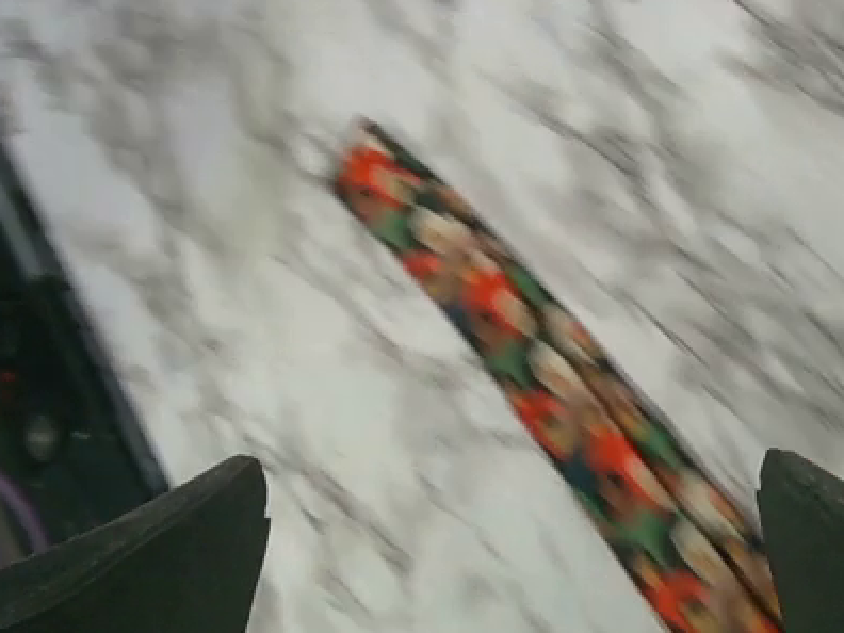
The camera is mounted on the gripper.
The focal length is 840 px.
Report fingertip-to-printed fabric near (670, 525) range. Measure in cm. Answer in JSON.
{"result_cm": 16.6}
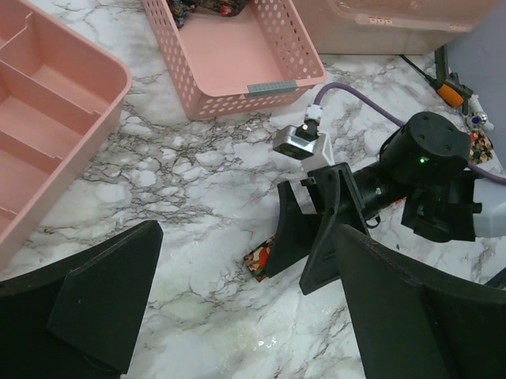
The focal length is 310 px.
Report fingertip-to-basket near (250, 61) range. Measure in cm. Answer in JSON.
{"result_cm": 43.4}
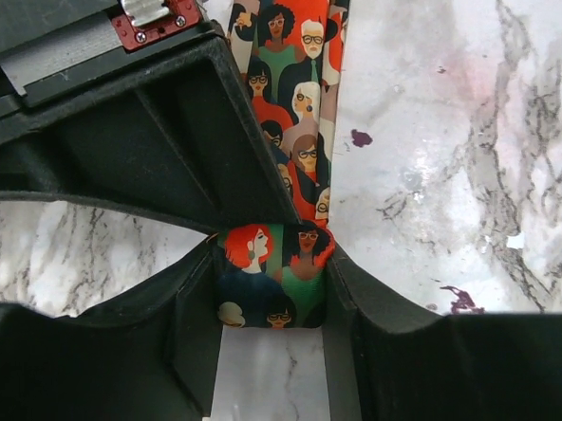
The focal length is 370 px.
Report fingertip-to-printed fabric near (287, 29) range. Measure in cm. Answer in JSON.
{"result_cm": 8.9}
